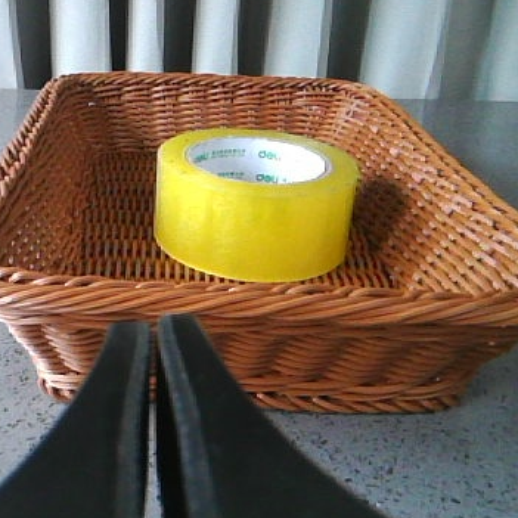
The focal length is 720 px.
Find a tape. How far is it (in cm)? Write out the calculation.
Position in the image: (251, 202)
Endpoints: (157, 197), (351, 213)
Apparent span = √((351 − 157)² + (213 − 197)²) = 195 px
Actual span ≈ 10.4 cm
Distance from the camera = focal length × actual span ÷ apparent span = 720 × 10.4 ÷ 195 = 38.4 cm
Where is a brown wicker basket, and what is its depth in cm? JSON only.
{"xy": [449, 276], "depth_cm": 34.2}
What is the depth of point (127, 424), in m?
0.080
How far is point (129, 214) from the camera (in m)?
0.451
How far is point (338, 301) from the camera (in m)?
0.248
